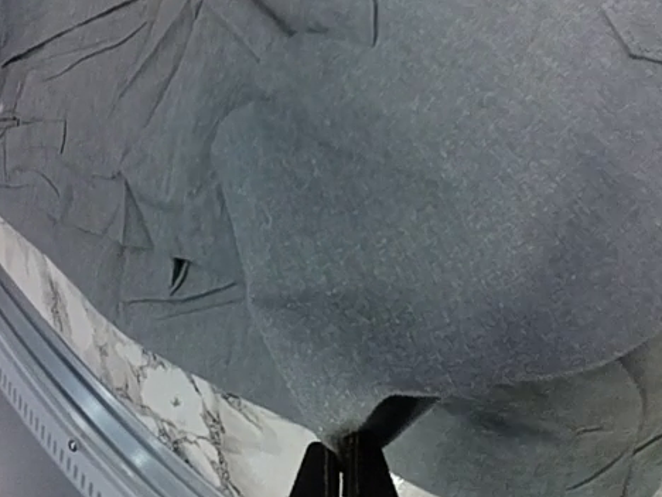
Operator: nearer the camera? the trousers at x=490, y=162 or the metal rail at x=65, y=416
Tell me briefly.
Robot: Closer: the trousers
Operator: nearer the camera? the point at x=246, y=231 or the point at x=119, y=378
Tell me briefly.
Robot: Closer: the point at x=246, y=231
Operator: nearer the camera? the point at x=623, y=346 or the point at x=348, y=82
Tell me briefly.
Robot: Closer: the point at x=623, y=346
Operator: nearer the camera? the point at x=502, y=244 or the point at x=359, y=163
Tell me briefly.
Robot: Closer: the point at x=502, y=244
